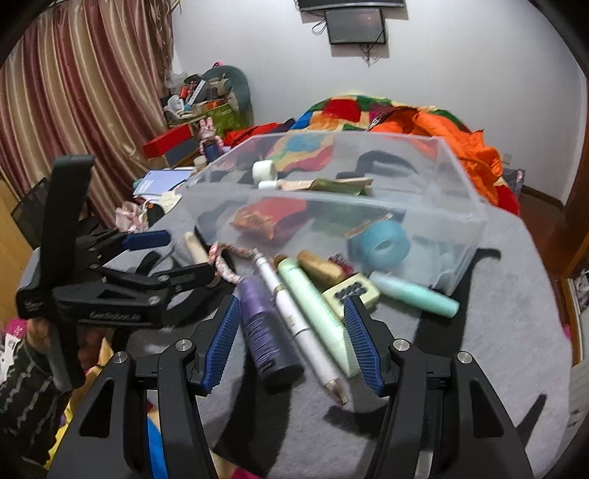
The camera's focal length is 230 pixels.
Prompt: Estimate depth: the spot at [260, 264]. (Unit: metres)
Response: about 0.2 m

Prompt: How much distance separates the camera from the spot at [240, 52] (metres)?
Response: about 1.4 m

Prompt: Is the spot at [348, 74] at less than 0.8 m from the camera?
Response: no

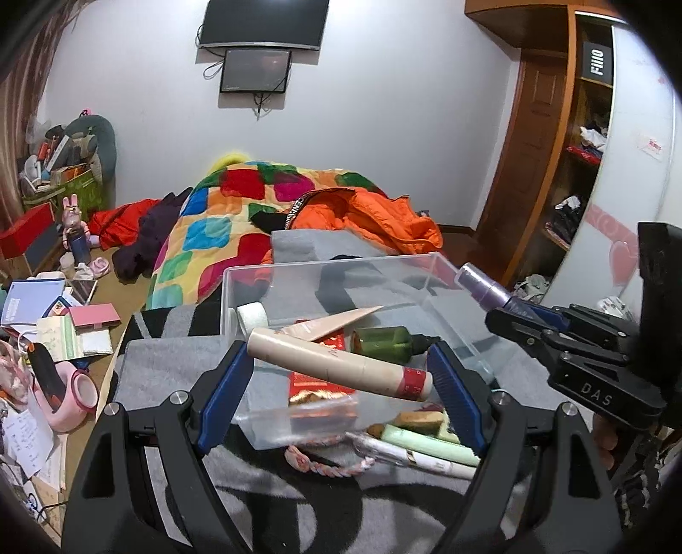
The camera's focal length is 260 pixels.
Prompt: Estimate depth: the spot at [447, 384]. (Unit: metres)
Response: about 0.1 m

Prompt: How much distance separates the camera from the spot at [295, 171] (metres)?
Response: about 0.9 m

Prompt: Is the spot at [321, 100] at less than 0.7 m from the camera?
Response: no

